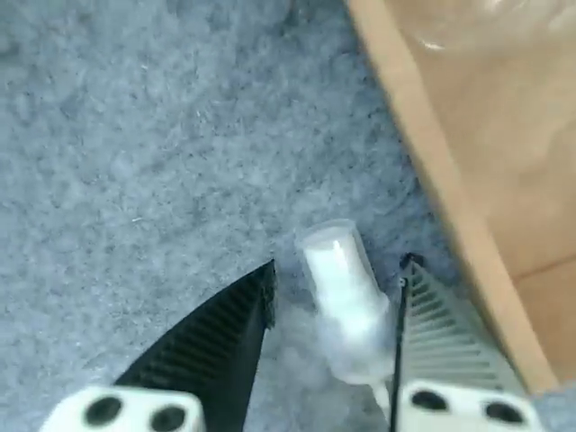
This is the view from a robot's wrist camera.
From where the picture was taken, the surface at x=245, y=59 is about 10.7 cm away.
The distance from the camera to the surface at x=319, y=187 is 11.6 cm.
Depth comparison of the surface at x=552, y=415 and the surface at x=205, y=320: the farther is the surface at x=552, y=415.
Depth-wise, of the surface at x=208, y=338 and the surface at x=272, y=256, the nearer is the surface at x=208, y=338.
